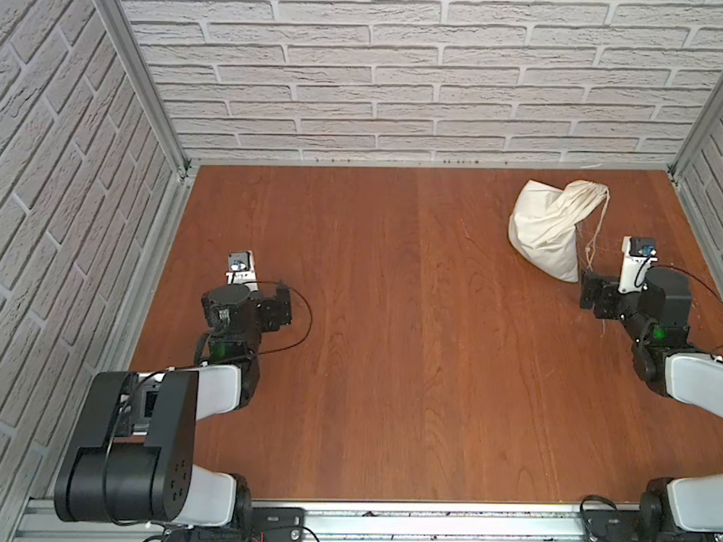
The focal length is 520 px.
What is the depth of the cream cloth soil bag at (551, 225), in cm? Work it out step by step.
Actual span: about 16.3 cm
Edge pixels: (536, 266), (566, 184)
Span in the image = sqrt((566 - 536)^2 + (266 - 184)^2) = 87 px
Distance from the camera = focal length * actual span / span in the image = 520 * 16.3 / 87 = 97.4 cm
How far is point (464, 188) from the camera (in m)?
1.19
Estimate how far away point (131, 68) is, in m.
1.03
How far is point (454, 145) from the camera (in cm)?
122.6
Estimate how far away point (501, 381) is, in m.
0.91
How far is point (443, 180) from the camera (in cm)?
120.7
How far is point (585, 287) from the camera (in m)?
0.86
